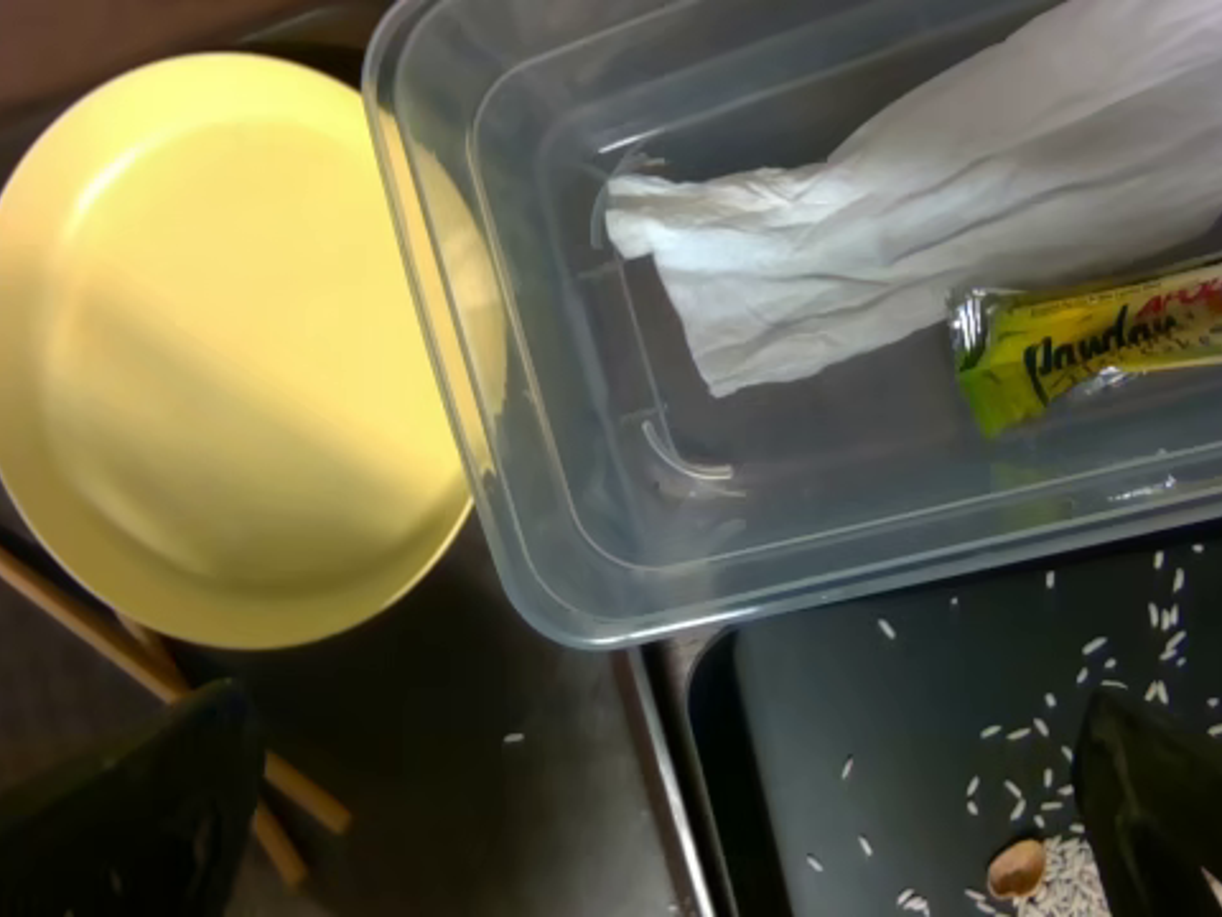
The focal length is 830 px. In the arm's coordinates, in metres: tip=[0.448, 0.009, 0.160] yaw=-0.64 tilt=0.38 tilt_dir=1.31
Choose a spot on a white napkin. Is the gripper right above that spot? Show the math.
White napkin: pixel (1154, 113)
Where the gripper would land: (708, 612)
Offset right in the picture ≈ 0.107 m
Offset up in the picture ≈ 0.116 m
Picture right, in the arm's axes = (cos(yaw), sin(yaw)) = (cos(-0.64), sin(-0.64)) = (0.802, -0.597)
Picture up, in the arm's axes = (-sin(yaw), cos(yaw)) = (0.597, 0.802)
Move = offset right · picture right + offset up · picture up = 0.107 · (0.802, -0.597) + 0.116 · (0.597, 0.802) = (0.155, 0.029) m
Target = tip + move = (0.448, 0.009) + (0.155, 0.029) = (0.603, 0.038) m
Length of the move = √(0.155² + 0.029²) = 0.158 m
Lined up (within 0.02 m)? 0.158 ≥ 0.02, so no
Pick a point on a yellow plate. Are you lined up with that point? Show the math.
Yellow plate: pixel (220, 441)
Where the gripper would land: (708, 612)
Offset right in the picture ≈ -0.178 m
Offset up in the picture ≈ 0.025 m
Picture right, in the arm's axes = (cos(yaw), sin(yaw)) = (cos(-0.64), sin(-0.64)) = (0.802, -0.597)
Picture up, in the arm's axes = (-sin(yaw), cos(yaw)) = (0.597, 0.802)
Move = offset right · picture right + offset up · picture up = -0.178 · (0.802, -0.597) + 0.025 · (0.597, 0.802) = (-0.128, 0.126) m
Target = tip + move = (0.448, 0.009) + (-0.128, 0.126) = (0.320, 0.135) m
Length of the move = √((-0.128)² + 0.126²) = 0.180 m
Lined up (within 0.02 m)? 0.180 ≥ 0.02, so no
